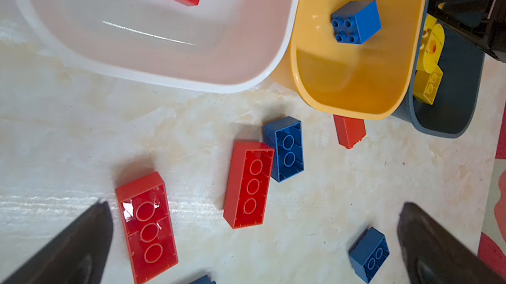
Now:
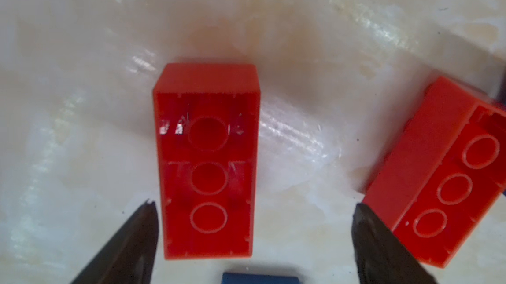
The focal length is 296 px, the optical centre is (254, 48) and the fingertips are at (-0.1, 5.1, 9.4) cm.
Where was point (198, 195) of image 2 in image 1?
[146, 243]
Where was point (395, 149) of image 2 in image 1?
[229, 180]
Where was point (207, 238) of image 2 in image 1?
[155, 265]
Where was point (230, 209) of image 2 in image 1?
[163, 243]
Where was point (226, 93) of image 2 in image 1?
[149, 189]
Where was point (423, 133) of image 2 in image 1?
[235, 168]
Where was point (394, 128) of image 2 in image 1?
[227, 171]
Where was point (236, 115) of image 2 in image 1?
[156, 197]
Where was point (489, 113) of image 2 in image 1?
[252, 151]
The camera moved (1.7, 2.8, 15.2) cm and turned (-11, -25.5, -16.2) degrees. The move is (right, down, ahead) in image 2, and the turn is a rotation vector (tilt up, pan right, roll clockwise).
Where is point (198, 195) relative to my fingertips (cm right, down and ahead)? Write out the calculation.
In image 1: (146, 243)
Lens distortion: small
Without the rotation = (146, 243) rotated by (11, 25.5, 16.2) degrees = (250, 144)
Shift in x = 250 - 198 = 52 px
Pixels from centre = 250 - 254 = -4 px
Depth = (focal length * move right - pixels from centre * move ahead) / shift = (296 * 1.7 - (-4) * 15.2) / 52 = (503.2 - (-60.8)) / 52 = 564 / 52 = 10.8 cm
Right of the camera: about -2.1 cm
Down from the camera: about 5.0 cm
Offset = (right, down, depth) - fingertips = (-2.1, 5.0, 10.8) - (-0.1, 5.1, 9.4) = (-2.0, -0.1, 1.4) cm
Is that point where the fingertips would close? maybe
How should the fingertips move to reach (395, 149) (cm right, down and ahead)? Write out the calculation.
In image 1: (229, 180)
Lens distortion: small
Without the rotation = (229, 180) rotated by (11, 25.5, 16.2) degrees = (333, 127)
Shift in x = 333 - 395 = -62 px
Pixels from centre = 333 - 254 = 79 px
Depth = (focal length * move right - pixels from centre * move ahead) / shift = (296 * 1.7 - 79 * 15.2) / (-62) = (503.2 - 1200.8) / (-62) = -697.6 / (-62) = 11.3 cm
Right of the camera: about 5.3 cm
Down from the camera: about 3.6 cm
Offset = (right, down, depth) - fingertips = (5.3, 3.6, 11.3) - (-0.1, 5.1, 9.4) = (5.4, -1.5, 1.9) cm
Is that point where the fingertips would close? no
